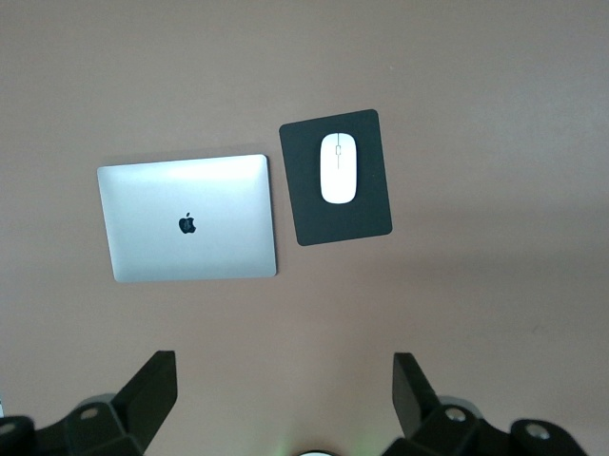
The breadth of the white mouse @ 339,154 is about 6 centimetres.
